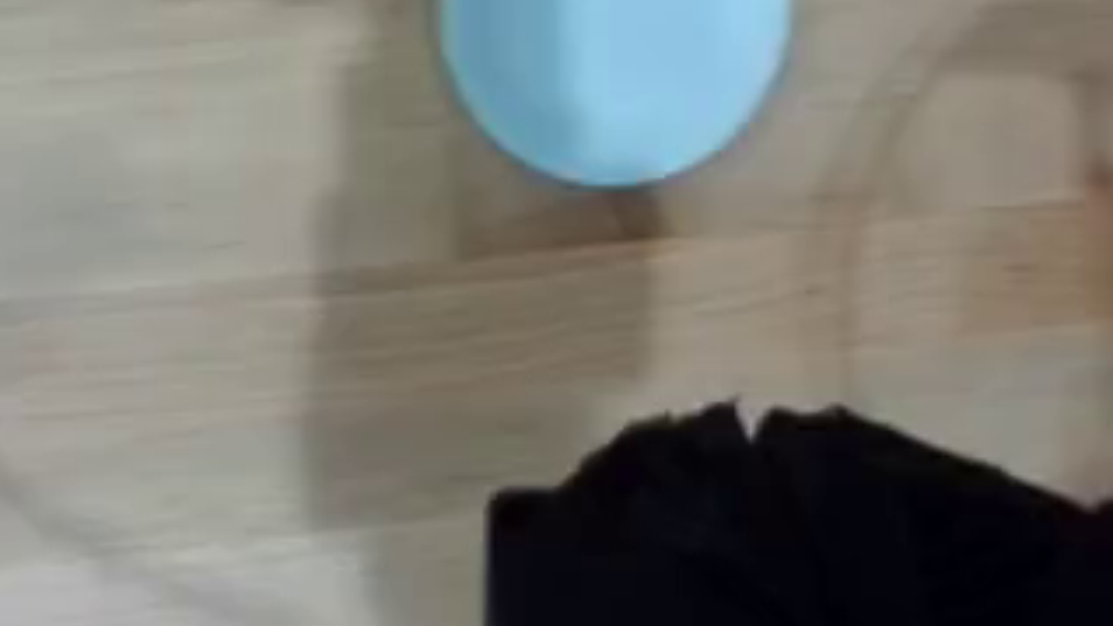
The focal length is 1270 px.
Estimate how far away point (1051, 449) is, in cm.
47.6
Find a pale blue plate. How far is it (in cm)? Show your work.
Position in the image: (614, 1)
Edge pixels: (439, 3), (792, 3)
Apparent size = 792 - 439 = 353 px
Physical size ≈ 11.7 cm
Distance from the camera = focal length * physical size / apparent size = 1270 * 11.7 / 353 = 42.1 cm
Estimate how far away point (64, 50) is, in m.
0.41
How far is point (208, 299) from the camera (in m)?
0.43
